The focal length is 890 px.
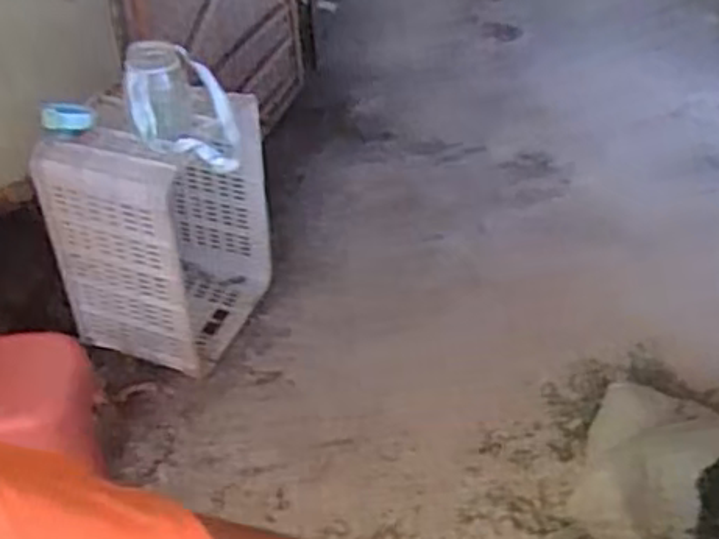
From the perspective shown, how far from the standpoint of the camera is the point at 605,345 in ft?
6.472

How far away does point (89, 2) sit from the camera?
1.399 m

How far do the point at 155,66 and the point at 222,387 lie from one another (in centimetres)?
65.5

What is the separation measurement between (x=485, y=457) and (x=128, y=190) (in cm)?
82.1

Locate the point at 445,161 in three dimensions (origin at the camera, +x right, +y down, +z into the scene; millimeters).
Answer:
(222, -280, 2302)

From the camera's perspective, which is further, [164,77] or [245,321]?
[245,321]

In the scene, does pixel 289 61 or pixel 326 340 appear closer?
pixel 326 340

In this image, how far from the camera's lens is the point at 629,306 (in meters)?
2.063

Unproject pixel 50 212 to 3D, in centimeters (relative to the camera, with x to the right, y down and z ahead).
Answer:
(-54.4, -10.0, 155.0)

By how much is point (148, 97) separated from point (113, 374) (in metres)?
0.592

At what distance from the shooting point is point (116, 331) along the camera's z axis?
5.563ft

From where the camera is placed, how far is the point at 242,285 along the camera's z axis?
76.13 inches

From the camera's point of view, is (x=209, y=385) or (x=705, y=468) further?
(x=209, y=385)

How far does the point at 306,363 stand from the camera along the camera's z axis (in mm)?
1805

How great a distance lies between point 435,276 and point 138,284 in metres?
0.811

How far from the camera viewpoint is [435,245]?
2175 millimetres

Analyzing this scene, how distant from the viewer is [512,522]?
5.296 feet

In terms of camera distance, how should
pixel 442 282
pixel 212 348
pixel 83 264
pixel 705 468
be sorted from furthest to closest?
pixel 442 282 > pixel 212 348 > pixel 83 264 > pixel 705 468

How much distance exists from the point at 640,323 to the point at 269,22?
3.614ft

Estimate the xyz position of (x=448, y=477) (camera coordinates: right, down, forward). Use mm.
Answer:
(165, 387, 1654)

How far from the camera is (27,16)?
4.396 ft

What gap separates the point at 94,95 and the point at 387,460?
0.848 m

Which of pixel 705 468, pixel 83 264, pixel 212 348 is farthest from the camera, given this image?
pixel 212 348
